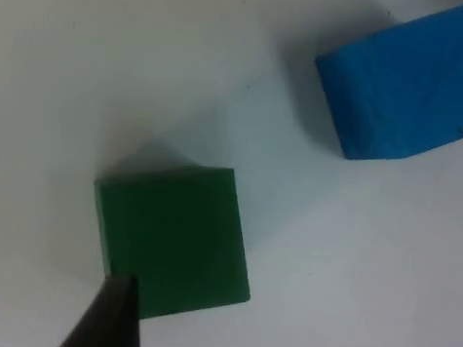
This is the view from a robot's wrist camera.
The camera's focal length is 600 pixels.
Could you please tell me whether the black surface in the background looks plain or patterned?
It's pale, not black, and looks plain.

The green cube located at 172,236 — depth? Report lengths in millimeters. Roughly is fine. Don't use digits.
two hundred fifteen millimetres

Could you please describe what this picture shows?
A green block and a blue block rest on a flat surface, with a dark, blurry shape at the bottom edge.

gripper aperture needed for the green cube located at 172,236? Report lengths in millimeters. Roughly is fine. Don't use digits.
fifty millimetres

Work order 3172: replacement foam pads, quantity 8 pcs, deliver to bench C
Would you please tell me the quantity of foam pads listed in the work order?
The work order lists 8 pcs of foam pads.

